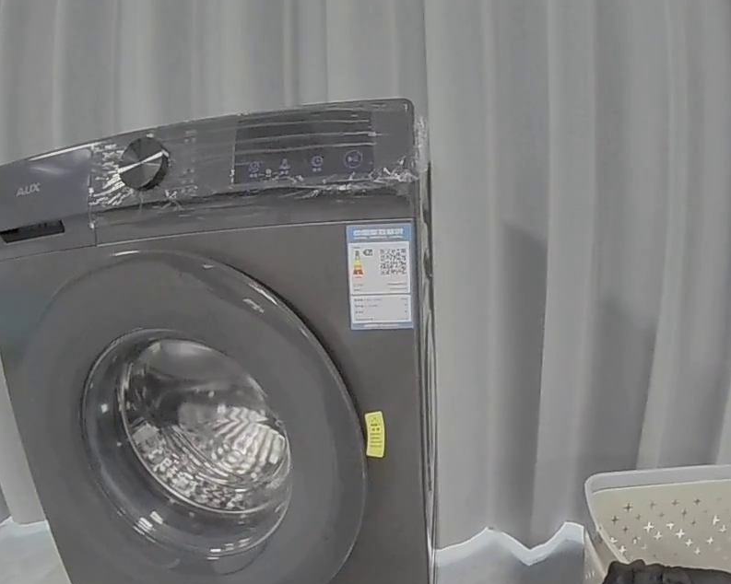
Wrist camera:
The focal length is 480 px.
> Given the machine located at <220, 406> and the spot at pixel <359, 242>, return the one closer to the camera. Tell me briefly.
The spot at pixel <359, 242>, by the look of it.
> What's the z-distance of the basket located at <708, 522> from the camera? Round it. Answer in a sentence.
Its depth is about 0.59 m.
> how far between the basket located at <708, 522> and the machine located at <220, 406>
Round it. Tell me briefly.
0.79 m or so.
